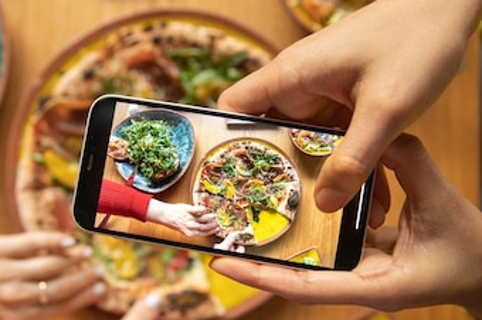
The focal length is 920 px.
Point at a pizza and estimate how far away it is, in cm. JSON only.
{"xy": [61, 143], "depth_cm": 89.3}
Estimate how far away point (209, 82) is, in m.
0.886
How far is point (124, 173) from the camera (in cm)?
72.4
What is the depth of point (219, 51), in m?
0.884
